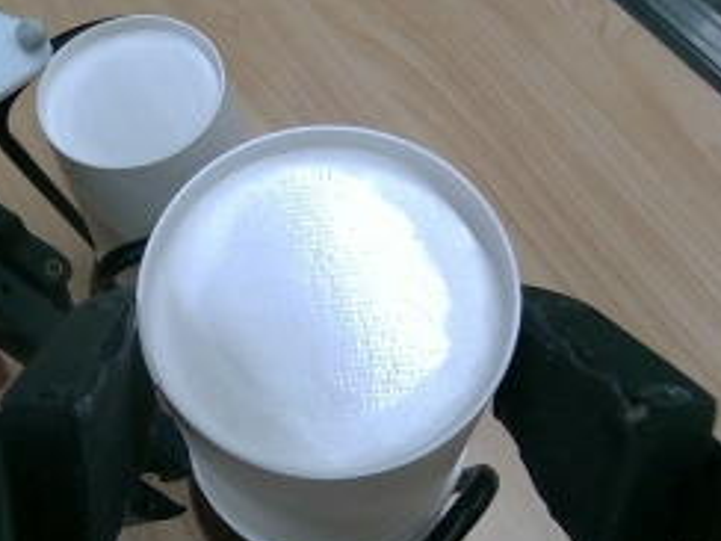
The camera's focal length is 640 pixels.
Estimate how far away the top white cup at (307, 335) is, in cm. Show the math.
Physical span ~ 4.9 cm
Edges: (139, 266), (486, 409)
Apparent span = sqrt((486 - 139)**2 + (409 - 266)**2) = 375 px
Distance from the camera = focal length * physical span / apparent span = 640 * 4.9 / 375 = 8.4 cm
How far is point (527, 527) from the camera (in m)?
0.265
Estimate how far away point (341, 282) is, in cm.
8.9
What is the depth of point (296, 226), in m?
0.092
